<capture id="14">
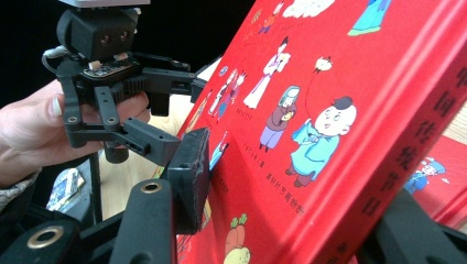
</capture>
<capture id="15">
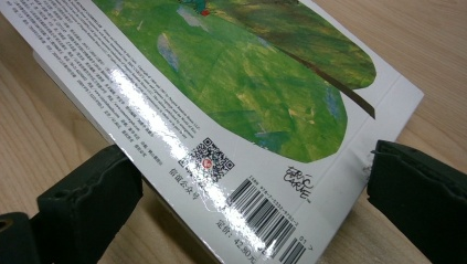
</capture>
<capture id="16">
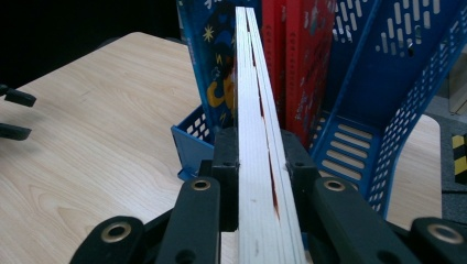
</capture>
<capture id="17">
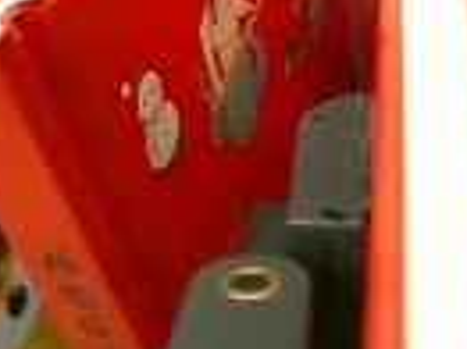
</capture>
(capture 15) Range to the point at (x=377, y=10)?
~0.19 metres
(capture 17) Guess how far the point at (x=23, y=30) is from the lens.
~0.08 metres
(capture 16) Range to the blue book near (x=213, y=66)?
~0.28 metres
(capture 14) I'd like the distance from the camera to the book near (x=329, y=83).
~0.06 metres
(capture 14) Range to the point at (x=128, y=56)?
~0.21 metres
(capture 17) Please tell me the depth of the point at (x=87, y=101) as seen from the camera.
~0.09 metres
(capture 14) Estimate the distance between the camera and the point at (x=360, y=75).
~0.06 metres
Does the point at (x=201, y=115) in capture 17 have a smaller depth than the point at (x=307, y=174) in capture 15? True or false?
False
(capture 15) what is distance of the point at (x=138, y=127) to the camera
~0.09 metres
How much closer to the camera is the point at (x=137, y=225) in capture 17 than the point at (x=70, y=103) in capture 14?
0.07 metres
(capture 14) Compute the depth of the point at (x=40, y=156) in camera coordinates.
~0.24 metres
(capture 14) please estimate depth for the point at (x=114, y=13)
~0.19 metres
